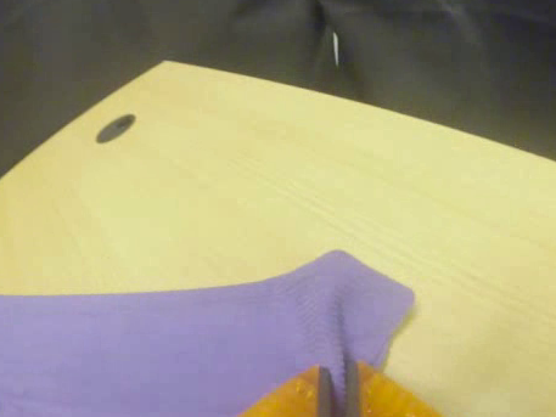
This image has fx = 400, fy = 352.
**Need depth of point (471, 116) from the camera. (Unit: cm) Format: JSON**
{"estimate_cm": 51.5}

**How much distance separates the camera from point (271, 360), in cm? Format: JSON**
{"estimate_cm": 15.6}

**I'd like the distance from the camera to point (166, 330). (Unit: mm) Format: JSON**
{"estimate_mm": 183}

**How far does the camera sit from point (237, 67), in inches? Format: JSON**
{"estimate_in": 23.9}

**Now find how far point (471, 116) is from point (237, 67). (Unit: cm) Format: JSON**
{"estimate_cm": 38.3}

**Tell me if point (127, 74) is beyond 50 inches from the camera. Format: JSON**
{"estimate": false}

